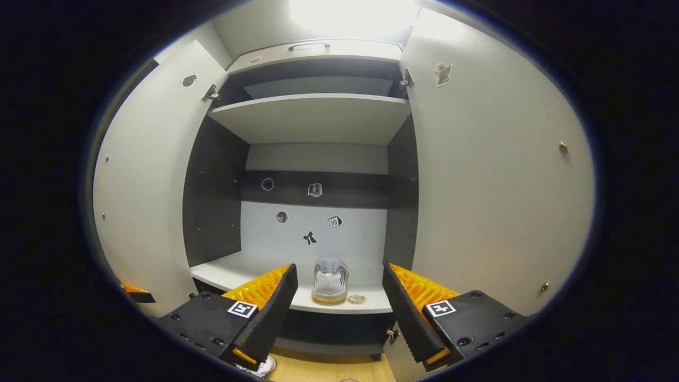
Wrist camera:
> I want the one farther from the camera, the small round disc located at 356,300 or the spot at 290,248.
the spot at 290,248
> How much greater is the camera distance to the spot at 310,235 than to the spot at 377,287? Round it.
roughly 0.17 m
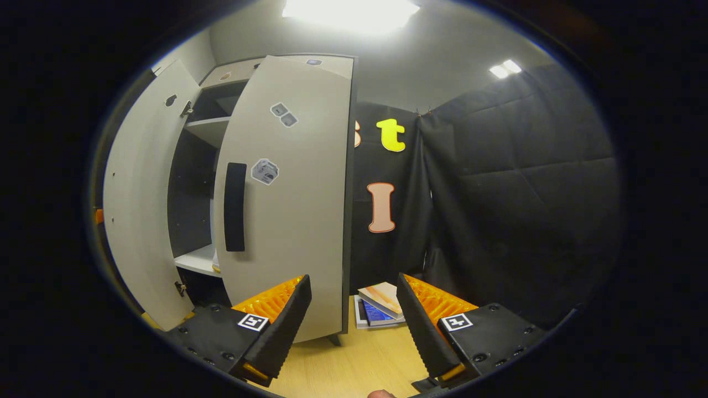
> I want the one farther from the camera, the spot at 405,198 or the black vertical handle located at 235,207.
the spot at 405,198
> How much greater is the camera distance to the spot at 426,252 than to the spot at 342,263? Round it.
roughly 0.69 m
